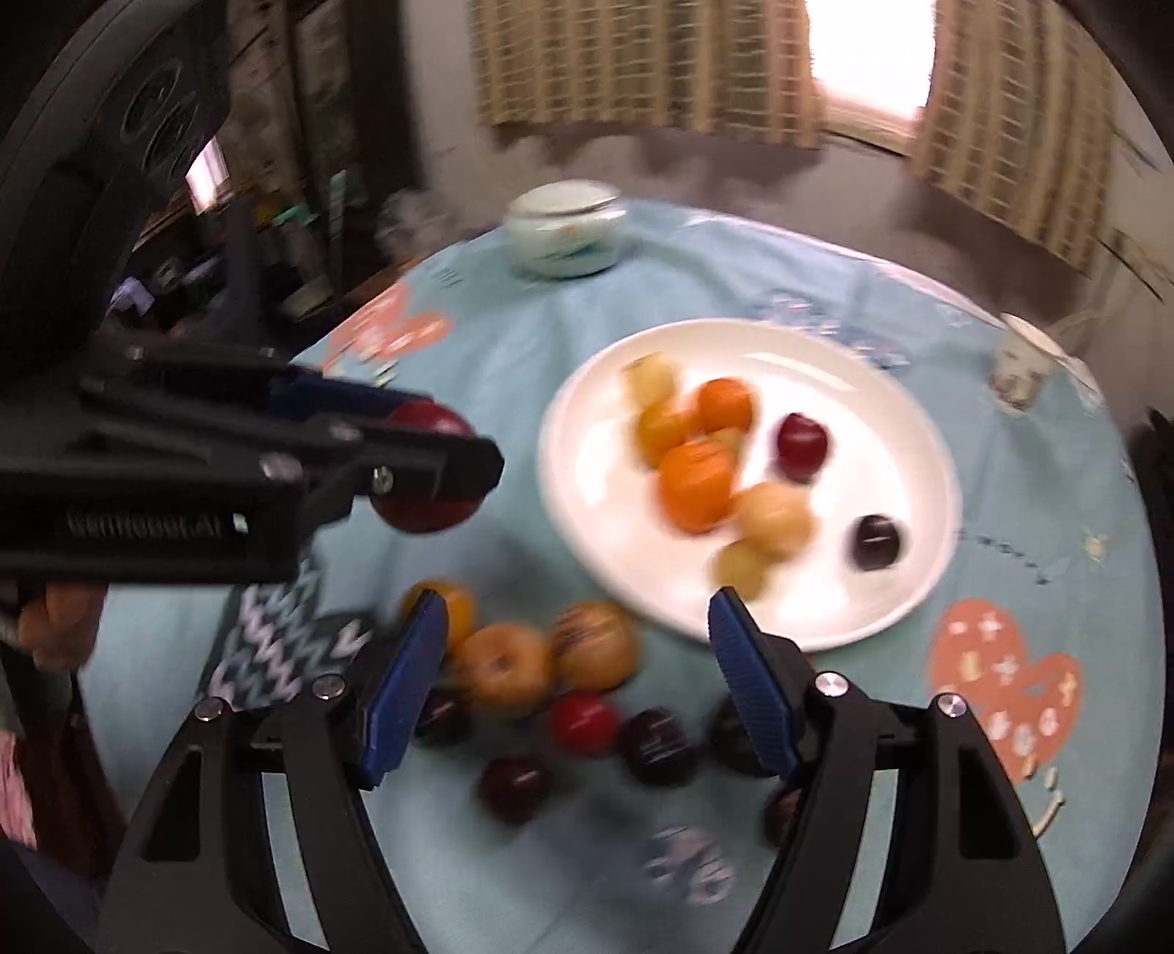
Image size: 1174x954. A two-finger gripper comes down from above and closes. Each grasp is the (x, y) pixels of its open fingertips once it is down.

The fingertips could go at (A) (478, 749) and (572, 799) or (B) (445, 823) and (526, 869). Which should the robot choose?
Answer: A

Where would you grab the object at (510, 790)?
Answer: [[470, 790], [569, 776]]

